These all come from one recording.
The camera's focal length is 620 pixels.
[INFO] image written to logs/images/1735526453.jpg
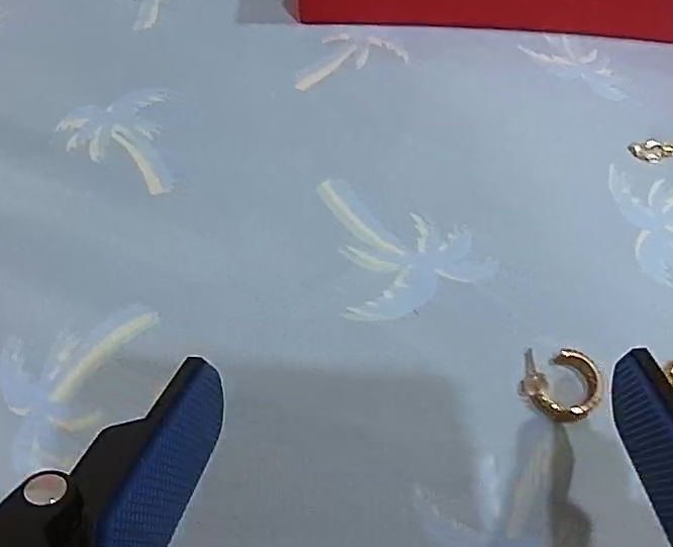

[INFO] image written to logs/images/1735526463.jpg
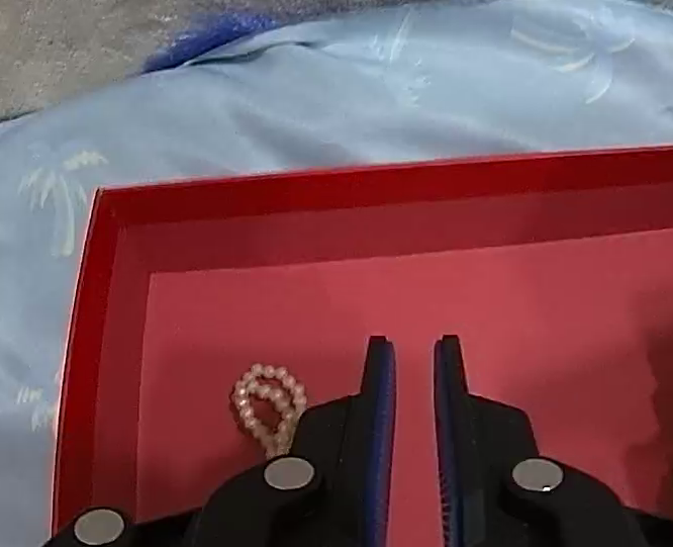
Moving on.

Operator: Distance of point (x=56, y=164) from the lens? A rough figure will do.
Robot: 249 millimetres.
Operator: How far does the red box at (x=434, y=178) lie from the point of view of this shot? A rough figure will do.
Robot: 186 millimetres.
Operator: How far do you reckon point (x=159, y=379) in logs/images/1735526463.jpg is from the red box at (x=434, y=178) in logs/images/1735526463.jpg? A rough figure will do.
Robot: 112 millimetres.
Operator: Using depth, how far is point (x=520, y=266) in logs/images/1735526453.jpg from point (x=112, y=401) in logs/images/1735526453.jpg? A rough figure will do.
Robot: 109 millimetres.
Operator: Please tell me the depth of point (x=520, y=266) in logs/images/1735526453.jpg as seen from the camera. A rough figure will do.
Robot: 159 millimetres.
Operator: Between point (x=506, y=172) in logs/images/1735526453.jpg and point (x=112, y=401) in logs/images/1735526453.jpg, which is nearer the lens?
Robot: Point (x=112, y=401) in logs/images/1735526453.jpg.
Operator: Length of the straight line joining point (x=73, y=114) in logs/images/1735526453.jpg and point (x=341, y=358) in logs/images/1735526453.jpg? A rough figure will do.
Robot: 128 millimetres.
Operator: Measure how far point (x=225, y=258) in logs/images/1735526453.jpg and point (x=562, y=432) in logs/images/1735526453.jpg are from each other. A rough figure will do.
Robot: 94 millimetres.
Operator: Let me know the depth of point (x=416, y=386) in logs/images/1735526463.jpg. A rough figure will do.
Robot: 195 millimetres.
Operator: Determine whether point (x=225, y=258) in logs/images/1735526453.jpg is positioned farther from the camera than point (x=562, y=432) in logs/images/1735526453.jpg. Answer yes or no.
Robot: Yes.
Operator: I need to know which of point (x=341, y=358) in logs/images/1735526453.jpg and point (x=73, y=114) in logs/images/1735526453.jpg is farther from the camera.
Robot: Point (x=73, y=114) in logs/images/1735526453.jpg.
